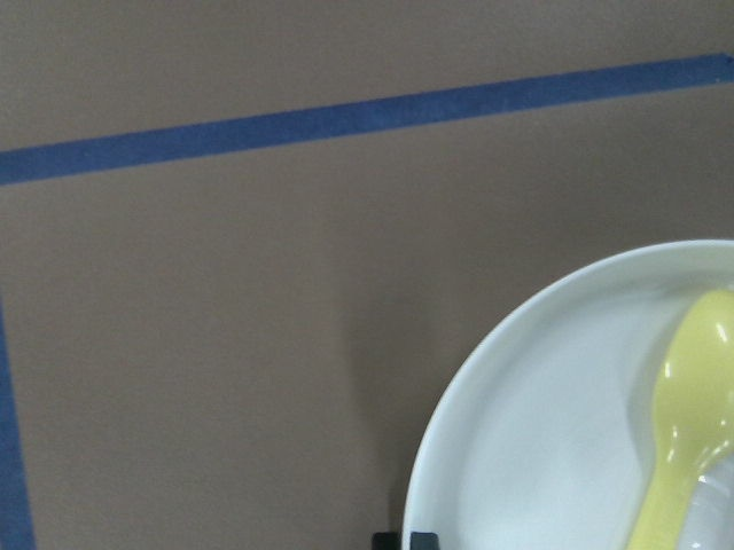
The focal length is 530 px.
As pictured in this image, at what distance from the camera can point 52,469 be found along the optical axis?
0.156 meters

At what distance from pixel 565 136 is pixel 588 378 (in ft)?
0.246

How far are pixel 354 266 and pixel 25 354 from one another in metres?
0.100

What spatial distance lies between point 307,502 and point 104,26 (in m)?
0.155

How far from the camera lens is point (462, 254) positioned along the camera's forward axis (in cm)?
16.5

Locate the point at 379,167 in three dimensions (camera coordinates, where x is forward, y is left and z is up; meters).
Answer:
(0.163, -0.004, 0.034)

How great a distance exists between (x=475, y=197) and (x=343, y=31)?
0.065 meters

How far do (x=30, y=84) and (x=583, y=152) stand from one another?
0.553ft

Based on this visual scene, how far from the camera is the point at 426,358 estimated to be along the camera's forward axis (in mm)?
164

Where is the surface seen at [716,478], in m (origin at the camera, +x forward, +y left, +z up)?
(0.156, -0.103, -0.059)

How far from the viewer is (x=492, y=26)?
0.544 ft

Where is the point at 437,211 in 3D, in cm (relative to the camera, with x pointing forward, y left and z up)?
(16.4, -2.2, 2.1)

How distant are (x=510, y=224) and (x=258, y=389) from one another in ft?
0.303

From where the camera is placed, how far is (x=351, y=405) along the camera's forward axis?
0.532 feet

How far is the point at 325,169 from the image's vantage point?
162 millimetres

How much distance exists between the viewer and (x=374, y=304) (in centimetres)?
16.3

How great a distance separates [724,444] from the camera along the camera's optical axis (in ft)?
0.512

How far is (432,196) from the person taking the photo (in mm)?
164
